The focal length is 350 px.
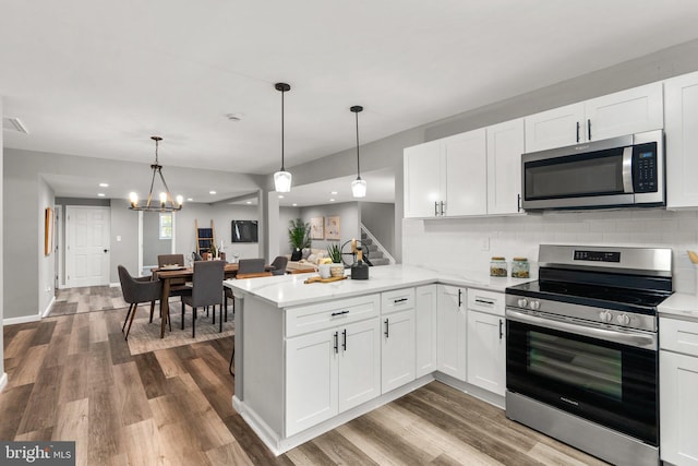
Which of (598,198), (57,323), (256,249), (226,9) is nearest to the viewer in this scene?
(226,9)

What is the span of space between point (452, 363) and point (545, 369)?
74 centimetres

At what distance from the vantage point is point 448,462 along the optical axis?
195cm

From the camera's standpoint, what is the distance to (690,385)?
5.54 feet

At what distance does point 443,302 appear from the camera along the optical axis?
2809 mm

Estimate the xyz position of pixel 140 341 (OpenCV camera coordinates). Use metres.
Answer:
(-2.49, 1.29, 4.14)

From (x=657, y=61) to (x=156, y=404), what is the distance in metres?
4.21

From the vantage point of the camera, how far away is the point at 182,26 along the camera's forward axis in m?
1.94

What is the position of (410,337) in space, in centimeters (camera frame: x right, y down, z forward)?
(48, 81, 269)

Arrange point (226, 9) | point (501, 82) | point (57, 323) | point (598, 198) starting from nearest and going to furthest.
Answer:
point (226, 9)
point (598, 198)
point (501, 82)
point (57, 323)

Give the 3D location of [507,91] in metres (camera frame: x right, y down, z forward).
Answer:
(1.30, -1.17, 2.86)

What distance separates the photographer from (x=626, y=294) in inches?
82.8

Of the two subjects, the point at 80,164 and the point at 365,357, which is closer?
the point at 365,357

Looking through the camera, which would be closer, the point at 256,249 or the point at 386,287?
the point at 386,287

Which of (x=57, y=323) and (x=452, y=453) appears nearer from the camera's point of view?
(x=452, y=453)

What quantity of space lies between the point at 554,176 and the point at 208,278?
3.97 m

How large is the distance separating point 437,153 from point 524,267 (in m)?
1.25

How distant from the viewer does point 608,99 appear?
7.16 ft

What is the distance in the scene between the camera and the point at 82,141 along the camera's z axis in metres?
4.27

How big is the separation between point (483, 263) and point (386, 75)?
1845 mm

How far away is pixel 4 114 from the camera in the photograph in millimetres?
3258

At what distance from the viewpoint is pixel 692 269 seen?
2.10 meters

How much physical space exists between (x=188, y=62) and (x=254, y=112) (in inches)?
39.7
